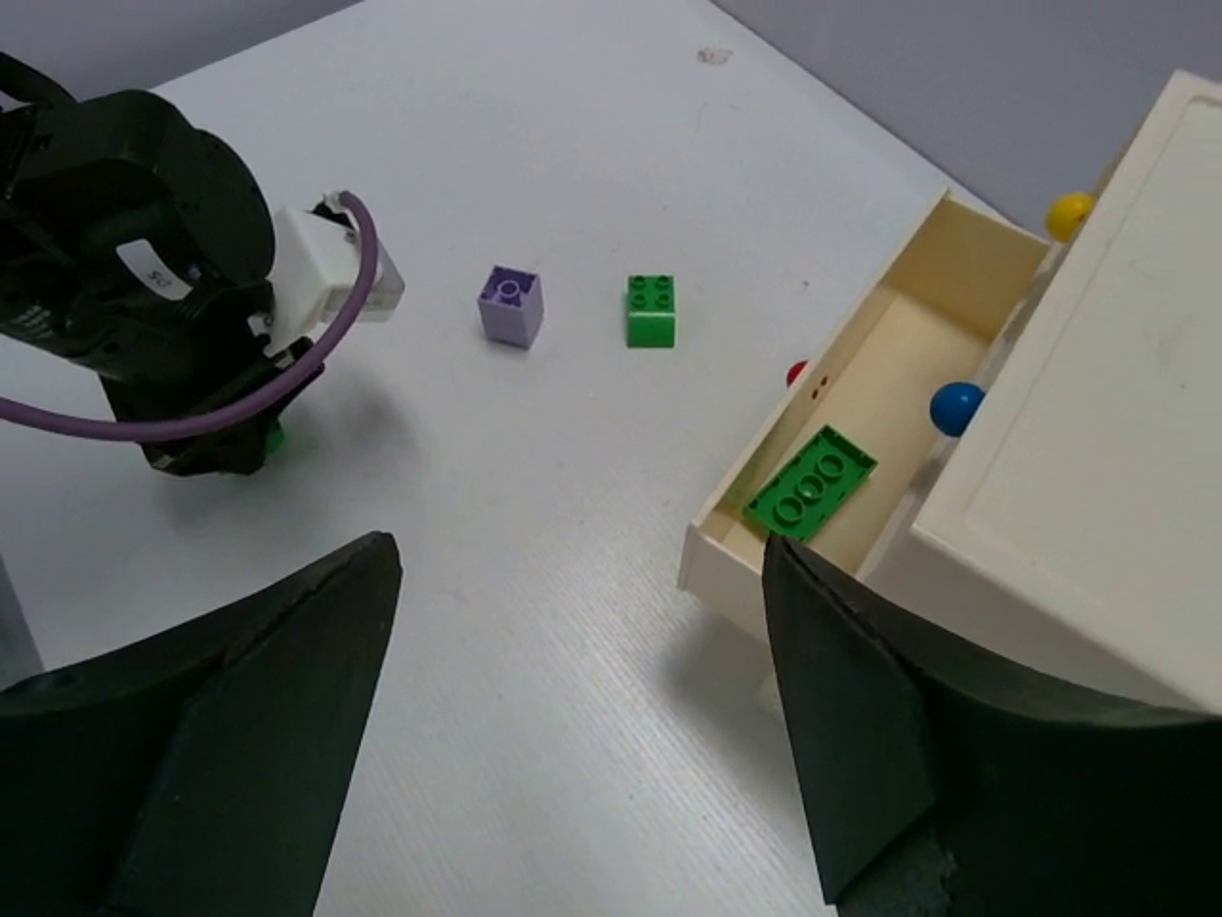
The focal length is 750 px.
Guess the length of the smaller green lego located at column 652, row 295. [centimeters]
About 5.0 centimeters

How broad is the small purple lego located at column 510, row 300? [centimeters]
About 4.4 centimeters

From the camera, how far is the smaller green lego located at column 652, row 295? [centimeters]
About 50.7 centimeters

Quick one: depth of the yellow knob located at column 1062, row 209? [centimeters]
About 29.5 centimeters

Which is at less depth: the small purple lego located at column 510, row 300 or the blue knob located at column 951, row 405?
The blue knob

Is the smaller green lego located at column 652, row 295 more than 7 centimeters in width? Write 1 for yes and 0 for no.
0

